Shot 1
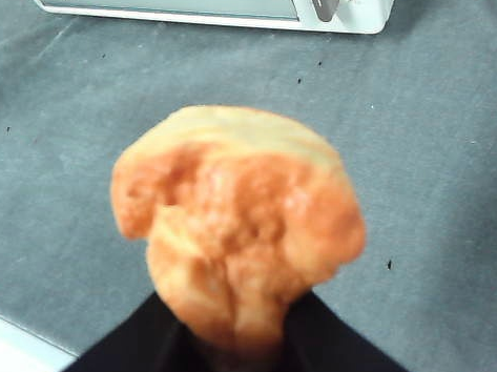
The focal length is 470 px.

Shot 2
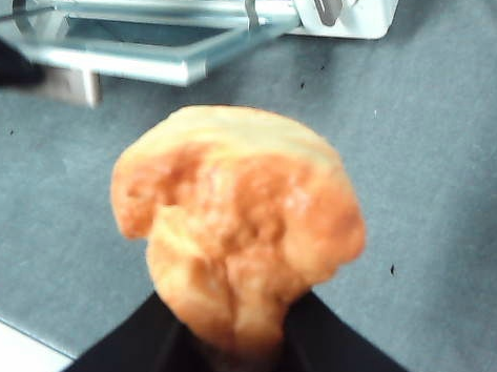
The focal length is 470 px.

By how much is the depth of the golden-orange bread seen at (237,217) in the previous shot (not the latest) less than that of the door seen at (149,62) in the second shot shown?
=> 198 mm.
